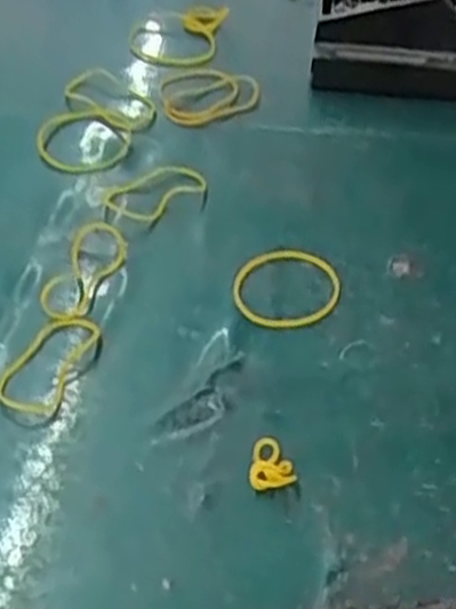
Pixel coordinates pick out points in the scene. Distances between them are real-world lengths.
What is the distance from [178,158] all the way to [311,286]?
106mm

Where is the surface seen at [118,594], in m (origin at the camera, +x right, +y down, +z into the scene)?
(-0.036, 0.095, 0.288)

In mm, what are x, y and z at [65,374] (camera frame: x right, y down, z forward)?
(-63, 27, 353)

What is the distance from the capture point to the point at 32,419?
1.103 feet

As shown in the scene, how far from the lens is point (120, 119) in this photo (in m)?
0.46

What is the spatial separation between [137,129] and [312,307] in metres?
0.14

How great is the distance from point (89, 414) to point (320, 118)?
0.21 meters

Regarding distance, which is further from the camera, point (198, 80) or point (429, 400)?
point (198, 80)

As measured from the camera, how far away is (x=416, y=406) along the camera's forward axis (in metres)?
0.34

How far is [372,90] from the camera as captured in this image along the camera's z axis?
1.575ft

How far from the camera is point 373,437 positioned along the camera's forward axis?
32.9 centimetres

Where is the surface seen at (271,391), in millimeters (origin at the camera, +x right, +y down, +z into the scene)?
(17, 33, 343)

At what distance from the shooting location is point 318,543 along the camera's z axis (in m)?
0.30

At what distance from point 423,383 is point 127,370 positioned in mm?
116

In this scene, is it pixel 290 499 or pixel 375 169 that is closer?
pixel 290 499

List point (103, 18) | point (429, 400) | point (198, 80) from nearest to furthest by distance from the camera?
point (429, 400)
point (198, 80)
point (103, 18)

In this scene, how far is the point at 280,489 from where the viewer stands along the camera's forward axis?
31.2cm

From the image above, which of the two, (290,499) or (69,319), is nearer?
(290,499)

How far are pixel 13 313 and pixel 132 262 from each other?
2.24 inches

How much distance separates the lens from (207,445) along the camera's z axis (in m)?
0.33

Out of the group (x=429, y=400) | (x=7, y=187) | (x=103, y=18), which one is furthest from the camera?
(x=103, y=18)

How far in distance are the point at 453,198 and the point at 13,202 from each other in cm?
20.6

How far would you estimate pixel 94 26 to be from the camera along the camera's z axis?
0.64 metres
